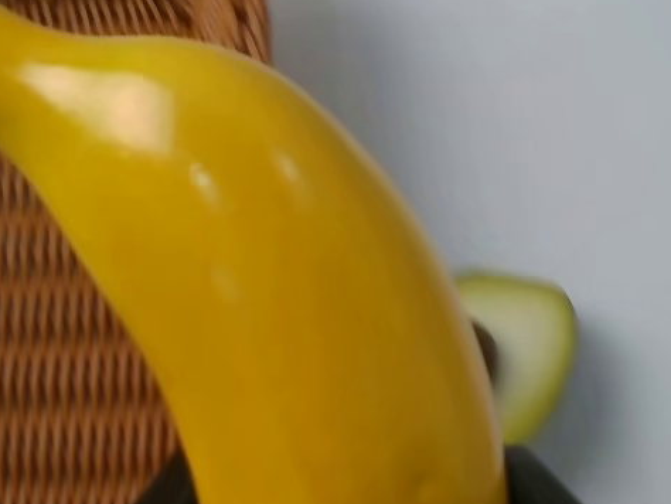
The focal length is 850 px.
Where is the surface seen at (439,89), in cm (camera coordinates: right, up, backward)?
(4.3, 6.6, -35.1)

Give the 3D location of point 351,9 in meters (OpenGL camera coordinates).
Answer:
(0.007, 0.102, -0.359)

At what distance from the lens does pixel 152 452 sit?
0.317 m

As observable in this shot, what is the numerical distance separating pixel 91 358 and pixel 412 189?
0.464 feet

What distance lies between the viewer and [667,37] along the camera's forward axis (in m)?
0.354

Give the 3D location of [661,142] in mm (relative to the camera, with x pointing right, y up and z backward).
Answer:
(129, 44, -344)

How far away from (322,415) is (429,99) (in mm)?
282

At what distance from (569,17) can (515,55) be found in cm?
2.8

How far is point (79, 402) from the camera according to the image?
0.320 meters

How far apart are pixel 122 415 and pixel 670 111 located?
9.66 inches

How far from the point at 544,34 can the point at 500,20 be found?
0.062ft

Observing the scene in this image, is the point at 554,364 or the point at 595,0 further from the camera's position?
the point at 595,0

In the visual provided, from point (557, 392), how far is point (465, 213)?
0.275 feet

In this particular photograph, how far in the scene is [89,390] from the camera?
32.4 centimetres

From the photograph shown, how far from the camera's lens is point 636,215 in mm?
337

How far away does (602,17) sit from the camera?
357 mm

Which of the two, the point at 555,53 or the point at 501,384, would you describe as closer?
the point at 501,384

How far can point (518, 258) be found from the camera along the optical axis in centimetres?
33.4

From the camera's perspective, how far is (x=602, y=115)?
1.138 feet

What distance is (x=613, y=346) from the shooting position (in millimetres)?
325
